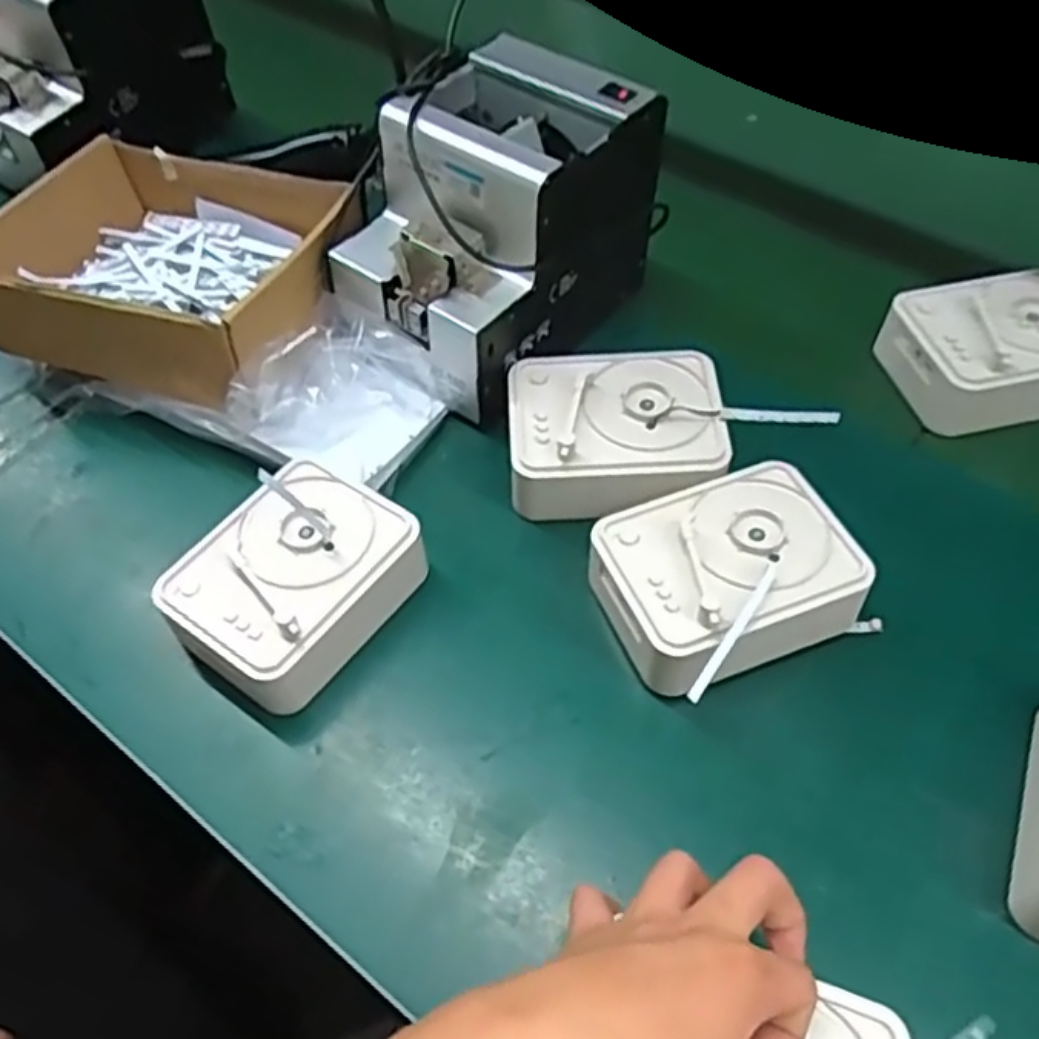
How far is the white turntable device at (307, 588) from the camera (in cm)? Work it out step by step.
Opposite edges: (381, 495), (210, 668)
Physical size ≈ 13.5 cm
Size in pixels = sqrt((381 - 210)^2 + (668 - 495)^2) = 243 px
Focal length ≈ 900 px
Depth = focal length * physical size / size in pixels = 900 * 13.5 / 243 = 50.0 cm
